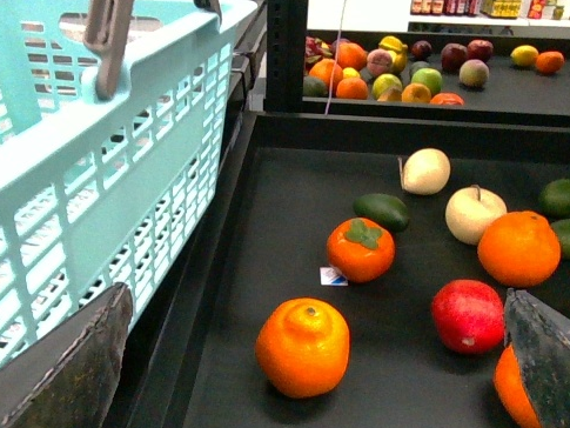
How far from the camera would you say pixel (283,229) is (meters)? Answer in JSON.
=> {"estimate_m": 0.730}
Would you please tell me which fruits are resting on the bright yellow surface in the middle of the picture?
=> The surface is actually black, not yellow, and it holds orange, red, pale and green fruits.
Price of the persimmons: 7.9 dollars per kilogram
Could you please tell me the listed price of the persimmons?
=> 7.9 dollars per kilogram
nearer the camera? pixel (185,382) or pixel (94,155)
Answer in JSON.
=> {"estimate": "pixel (94,155)"}
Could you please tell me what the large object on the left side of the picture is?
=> It is a turquoise plastic basket with slotted sides.
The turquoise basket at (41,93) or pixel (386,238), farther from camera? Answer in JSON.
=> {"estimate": "pixel (386,238)"}
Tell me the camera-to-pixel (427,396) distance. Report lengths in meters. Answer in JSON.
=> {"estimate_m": 0.487}
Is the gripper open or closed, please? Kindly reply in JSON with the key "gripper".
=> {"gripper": "open"}
